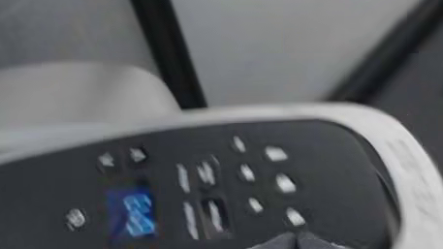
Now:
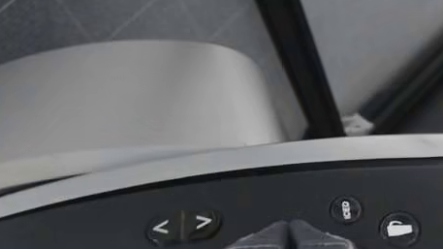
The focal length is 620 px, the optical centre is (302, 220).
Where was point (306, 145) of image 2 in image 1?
[206, 116]
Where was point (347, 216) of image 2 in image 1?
[237, 152]
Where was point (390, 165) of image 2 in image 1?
[265, 123]
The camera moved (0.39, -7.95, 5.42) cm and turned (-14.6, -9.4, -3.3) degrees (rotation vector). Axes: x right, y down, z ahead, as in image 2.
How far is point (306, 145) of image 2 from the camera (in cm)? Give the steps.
In image 1: (206, 116)
Lens distortion: small
With the camera's turn undone = (206, 116) rotated by (14.6, 9.4, 3.3) degrees = (317, -58)
Disparity in y = -58 - 145 = -203 px
Pixels from centre = -58 - 220 = -278 px
Depth = (focal length × move down - pixels from centre × move ahead) / disparity = (620 × (-7.95) - (-278) × 5.42) / (-203) = (-4929 - (-1506.76)) / (-203) = -3422.24 / (-203) = 16.9 cm
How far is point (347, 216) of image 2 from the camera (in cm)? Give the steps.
In image 1: (237, 152)
Lens distortion: small
With the camera's turn undone = (237, 152) rotated by (14.6, 9.4, 3.3) degrees = (348, -17)
Disparity in y = -17 - 216 = -233 px
Pixels from centre = -17 - 220 = -237 px
Depth = (focal length × move down - pixels from centre × move ahead) / disparity = (620 × (-7.95) - (-237) × 5.42) / (-233) = (-4929 - (-1284.54)) / (-233) = -3644.46 / (-233) = 15.6 cm
